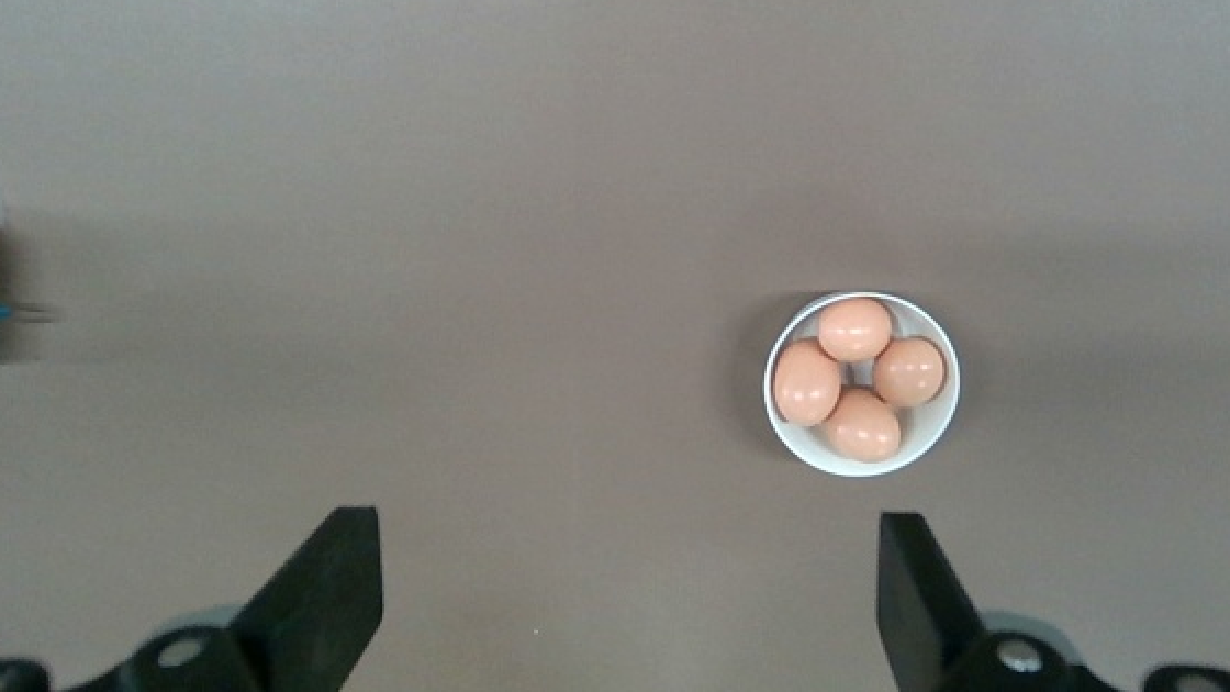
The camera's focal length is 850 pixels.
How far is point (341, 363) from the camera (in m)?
0.568
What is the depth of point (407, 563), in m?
0.594
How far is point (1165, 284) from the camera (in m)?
0.550
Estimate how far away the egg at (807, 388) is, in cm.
51.4
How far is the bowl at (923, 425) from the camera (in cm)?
52.7
